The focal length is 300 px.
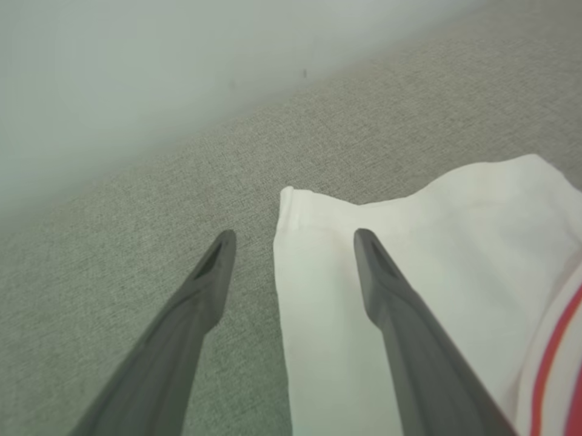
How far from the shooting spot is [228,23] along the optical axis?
0.273 metres

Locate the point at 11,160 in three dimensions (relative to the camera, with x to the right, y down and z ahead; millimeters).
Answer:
(-251, -52, 258)

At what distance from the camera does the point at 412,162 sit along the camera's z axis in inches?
6.20

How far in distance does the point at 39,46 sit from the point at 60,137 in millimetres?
78

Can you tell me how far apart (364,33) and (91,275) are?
37.5cm

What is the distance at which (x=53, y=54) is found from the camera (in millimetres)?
223

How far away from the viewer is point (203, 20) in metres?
0.260

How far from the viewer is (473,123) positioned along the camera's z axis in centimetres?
17.0

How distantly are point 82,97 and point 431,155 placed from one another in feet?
0.927

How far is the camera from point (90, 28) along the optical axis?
0.223m

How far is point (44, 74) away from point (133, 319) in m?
0.226

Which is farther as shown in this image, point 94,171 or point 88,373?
point 94,171

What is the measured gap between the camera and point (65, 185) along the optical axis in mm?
300

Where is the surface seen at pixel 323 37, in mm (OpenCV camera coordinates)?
(37, -201, 331)

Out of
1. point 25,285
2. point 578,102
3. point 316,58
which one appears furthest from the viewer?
point 316,58

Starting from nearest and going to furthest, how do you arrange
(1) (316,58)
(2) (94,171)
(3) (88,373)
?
(3) (88,373) → (2) (94,171) → (1) (316,58)

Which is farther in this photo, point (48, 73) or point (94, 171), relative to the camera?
point (94, 171)

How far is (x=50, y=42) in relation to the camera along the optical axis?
8.53 inches

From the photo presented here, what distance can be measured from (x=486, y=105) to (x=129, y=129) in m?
0.304

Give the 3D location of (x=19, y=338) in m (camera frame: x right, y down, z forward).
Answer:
(-0.127, 0.056, 0.129)

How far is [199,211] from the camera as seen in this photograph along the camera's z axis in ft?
0.513

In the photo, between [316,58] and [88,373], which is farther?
[316,58]

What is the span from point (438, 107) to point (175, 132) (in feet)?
0.848
